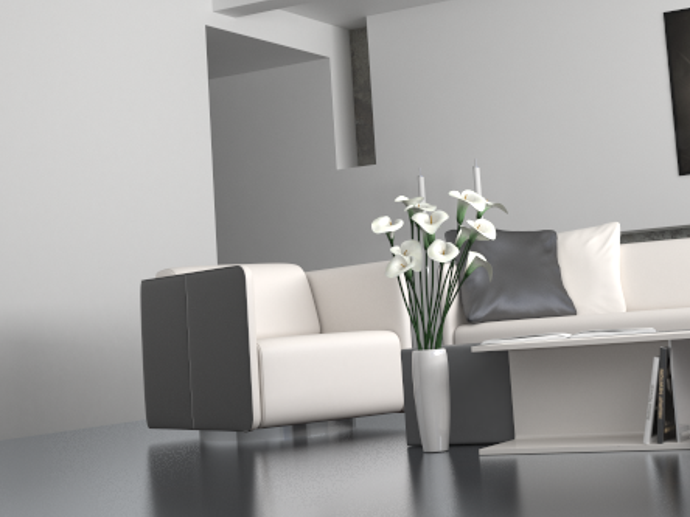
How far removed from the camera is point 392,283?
5523 millimetres

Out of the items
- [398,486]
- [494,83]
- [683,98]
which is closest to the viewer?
[398,486]

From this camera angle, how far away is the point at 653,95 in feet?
26.7

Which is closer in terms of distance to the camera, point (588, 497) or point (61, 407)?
point (588, 497)

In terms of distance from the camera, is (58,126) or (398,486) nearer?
(398,486)

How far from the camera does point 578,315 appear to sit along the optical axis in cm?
585

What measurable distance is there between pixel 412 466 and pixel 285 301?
2104 mm

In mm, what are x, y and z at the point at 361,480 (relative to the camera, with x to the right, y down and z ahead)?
(45, 573, 3609)

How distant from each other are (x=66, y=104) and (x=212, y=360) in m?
2.34

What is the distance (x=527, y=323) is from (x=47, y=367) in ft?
7.98

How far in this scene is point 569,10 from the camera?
844cm

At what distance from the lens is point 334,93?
369 inches

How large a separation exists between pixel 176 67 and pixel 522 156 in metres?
2.26

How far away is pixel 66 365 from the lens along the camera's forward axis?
274 inches

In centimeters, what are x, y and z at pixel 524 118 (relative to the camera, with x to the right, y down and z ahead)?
(114, -89, 859)

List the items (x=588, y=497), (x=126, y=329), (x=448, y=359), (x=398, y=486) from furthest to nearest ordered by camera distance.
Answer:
(x=126, y=329) → (x=448, y=359) → (x=398, y=486) → (x=588, y=497)

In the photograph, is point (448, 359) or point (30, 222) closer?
point (448, 359)

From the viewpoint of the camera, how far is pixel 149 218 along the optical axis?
759 cm

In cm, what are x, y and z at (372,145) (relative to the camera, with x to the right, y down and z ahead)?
(19, -79, 950)

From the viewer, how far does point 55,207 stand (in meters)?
6.97

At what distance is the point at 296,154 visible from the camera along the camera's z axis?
950cm

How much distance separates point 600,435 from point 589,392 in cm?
13

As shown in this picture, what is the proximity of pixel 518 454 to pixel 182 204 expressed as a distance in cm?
421
